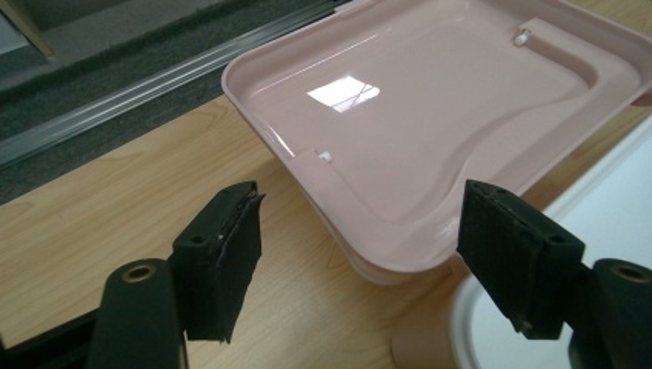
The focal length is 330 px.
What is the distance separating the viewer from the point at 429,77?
0.21 m

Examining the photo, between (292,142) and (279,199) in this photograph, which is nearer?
(292,142)

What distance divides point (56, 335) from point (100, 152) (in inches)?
43.58

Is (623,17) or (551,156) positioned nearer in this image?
(551,156)

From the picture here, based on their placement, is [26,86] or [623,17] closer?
[623,17]

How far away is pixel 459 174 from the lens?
17.0cm

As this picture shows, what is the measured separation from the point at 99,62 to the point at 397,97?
4.125 ft

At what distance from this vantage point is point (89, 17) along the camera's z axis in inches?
46.93

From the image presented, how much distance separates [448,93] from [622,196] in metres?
0.10

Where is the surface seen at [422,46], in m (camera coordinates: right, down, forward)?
(0.066, -0.095, 0.229)

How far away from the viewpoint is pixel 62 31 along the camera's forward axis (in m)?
1.16

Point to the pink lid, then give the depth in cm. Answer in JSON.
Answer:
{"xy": [431, 122], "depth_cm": 19.7}

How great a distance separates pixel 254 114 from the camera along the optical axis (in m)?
0.20

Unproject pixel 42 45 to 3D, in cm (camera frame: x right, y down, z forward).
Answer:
(-92.3, -45.4, 107.7)

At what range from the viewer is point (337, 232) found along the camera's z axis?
142 millimetres

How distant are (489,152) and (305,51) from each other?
125mm

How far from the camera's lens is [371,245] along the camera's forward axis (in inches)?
5.66

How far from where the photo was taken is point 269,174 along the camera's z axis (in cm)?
27.7
